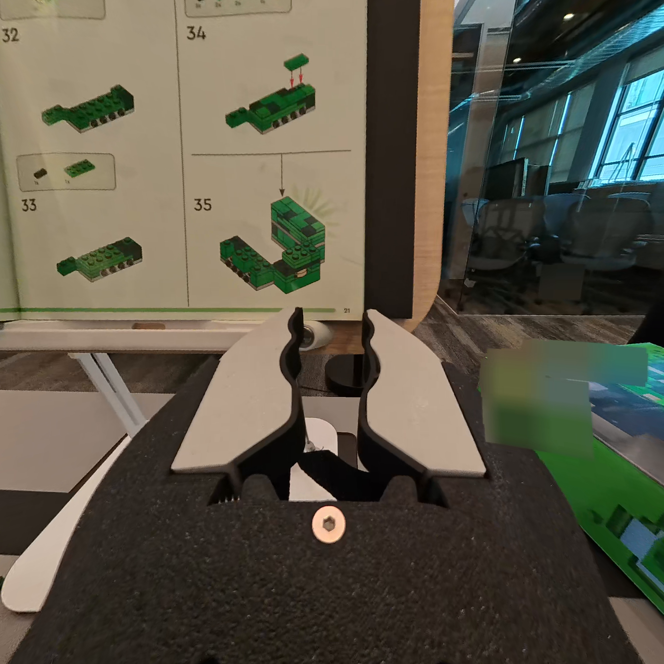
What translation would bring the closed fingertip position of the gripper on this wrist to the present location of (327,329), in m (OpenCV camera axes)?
(-0.003, 0.008, 0.011)

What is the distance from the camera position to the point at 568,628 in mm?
39

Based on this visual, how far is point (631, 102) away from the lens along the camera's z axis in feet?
12.379

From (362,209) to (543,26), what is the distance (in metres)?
5.439

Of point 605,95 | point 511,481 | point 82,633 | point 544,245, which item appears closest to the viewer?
point 82,633

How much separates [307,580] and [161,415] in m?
0.054

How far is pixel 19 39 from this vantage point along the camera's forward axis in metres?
0.141

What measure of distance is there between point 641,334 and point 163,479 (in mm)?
1097

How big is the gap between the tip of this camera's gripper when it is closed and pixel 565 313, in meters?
3.173

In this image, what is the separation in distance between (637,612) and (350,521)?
25.8cm

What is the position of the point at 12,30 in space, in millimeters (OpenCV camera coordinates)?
(-162, -152, 141)

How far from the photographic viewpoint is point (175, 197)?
148 mm

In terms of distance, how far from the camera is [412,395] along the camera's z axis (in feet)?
0.264

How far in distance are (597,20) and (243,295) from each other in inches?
226.85

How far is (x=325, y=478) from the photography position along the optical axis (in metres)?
0.113

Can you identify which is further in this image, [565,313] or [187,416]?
[565,313]

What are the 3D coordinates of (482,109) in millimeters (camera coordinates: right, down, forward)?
(1515, -2241, 2809)

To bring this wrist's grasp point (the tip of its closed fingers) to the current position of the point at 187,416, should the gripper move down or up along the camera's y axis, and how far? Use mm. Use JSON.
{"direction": "down", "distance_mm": 32}

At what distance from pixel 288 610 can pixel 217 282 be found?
0.465 ft

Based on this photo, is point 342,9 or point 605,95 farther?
point 605,95

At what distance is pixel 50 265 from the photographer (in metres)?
0.151

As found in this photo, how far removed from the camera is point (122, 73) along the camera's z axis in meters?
0.143

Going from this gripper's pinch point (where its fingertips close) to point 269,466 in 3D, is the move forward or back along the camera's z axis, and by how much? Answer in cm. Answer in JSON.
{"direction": "back", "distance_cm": 7.5}

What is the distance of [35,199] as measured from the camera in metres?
0.149

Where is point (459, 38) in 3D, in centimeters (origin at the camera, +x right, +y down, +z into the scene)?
(126.4, -290.6, 276.2)

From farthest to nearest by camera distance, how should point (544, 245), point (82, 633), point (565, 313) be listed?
1. point (544, 245)
2. point (565, 313)
3. point (82, 633)
